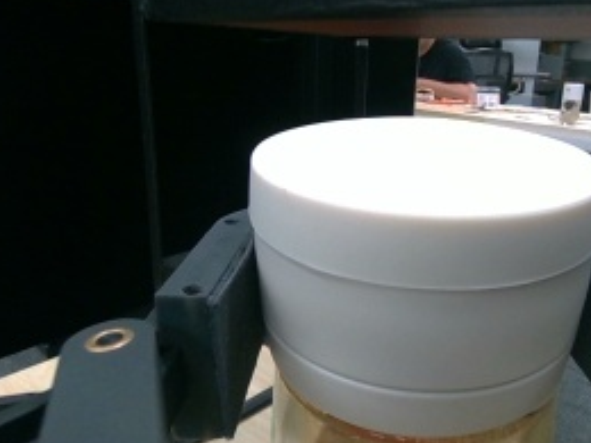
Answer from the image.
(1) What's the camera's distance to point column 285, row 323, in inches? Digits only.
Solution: 3.1
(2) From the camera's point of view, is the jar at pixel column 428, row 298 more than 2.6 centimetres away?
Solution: yes
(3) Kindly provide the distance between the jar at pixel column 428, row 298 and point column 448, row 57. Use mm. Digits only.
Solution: 2414
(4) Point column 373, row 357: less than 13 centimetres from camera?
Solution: yes
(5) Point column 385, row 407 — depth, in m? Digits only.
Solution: 0.072
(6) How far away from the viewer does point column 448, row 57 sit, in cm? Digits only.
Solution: 223.5
